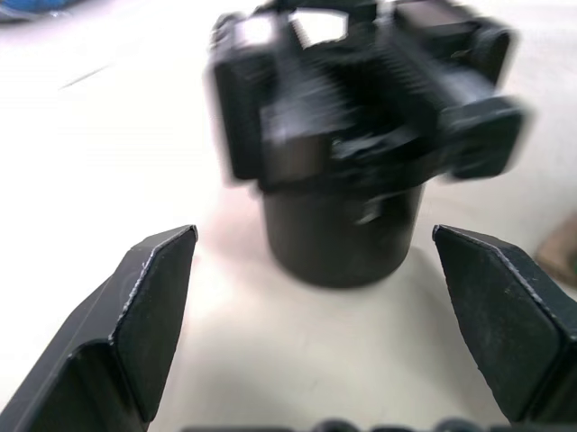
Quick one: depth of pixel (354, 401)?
0.081m, roughly.
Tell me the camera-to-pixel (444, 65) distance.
Close to 0.067m.
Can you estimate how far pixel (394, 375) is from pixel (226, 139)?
About 0.067m.
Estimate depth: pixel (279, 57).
Around 0.066m.
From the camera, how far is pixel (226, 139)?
0.068m.
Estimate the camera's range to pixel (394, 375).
That's 0.084m.
